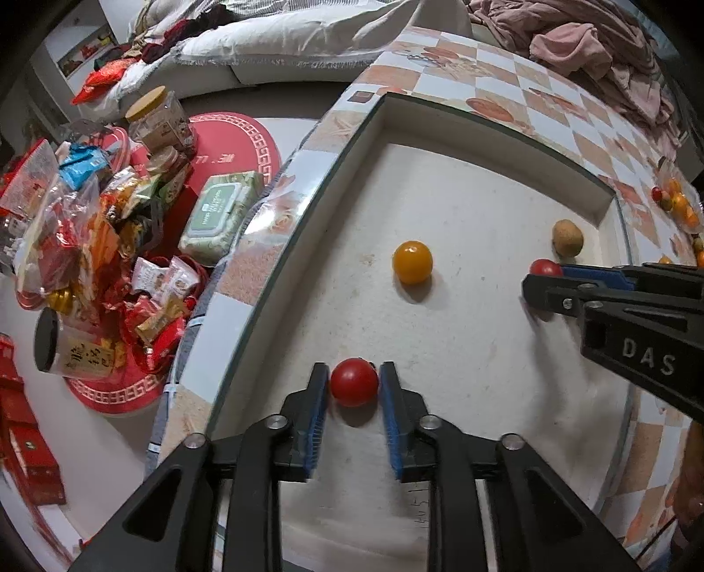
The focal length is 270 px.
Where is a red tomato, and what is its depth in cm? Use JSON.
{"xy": [354, 382], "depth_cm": 10.9}
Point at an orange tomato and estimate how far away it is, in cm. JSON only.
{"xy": [412, 261], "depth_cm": 12.9}
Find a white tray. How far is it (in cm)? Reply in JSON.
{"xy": [484, 128], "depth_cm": 15.6}
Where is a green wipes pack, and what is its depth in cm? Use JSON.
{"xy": [221, 216], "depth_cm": 33.2}
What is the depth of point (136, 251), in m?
0.33
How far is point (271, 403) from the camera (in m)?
0.13
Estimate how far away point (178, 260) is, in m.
0.32
